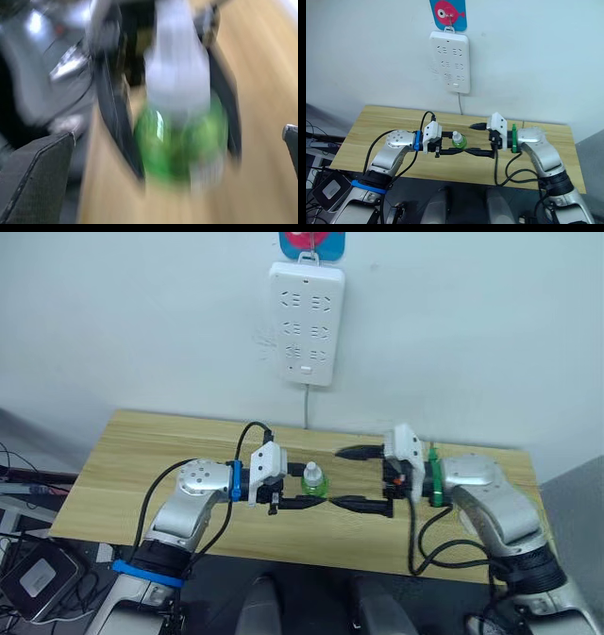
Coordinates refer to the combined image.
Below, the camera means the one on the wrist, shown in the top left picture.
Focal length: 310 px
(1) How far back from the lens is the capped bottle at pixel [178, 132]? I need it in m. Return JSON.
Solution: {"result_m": 0.130}
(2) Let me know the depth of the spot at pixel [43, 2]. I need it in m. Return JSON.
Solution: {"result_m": 0.264}
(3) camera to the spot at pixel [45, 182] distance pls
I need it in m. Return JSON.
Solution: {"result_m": 0.078}
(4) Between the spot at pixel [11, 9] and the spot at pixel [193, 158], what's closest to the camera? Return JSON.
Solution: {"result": "spot at pixel [193, 158]"}
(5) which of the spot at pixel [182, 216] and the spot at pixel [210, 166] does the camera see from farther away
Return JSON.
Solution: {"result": "spot at pixel [182, 216]"}
